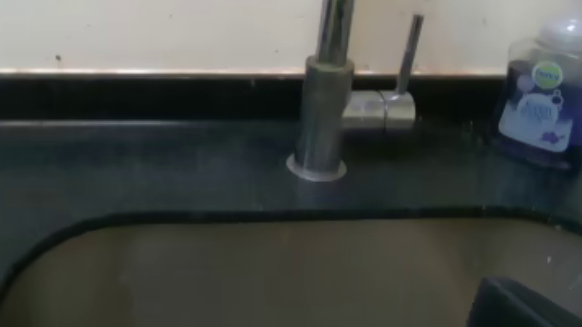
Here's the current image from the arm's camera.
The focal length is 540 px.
Compared with the jaws, the faucet at (345, 0) is off to the right.
Compared with the jaws, the soap bottle at (558, 100) is off to the right.
Moving straight along its axis, the tool tip reaches the level of the faucet at (345, 0) after 10.1 inches.
The soap bottle at (558, 100) has a depth from the camera of 15.2 inches.
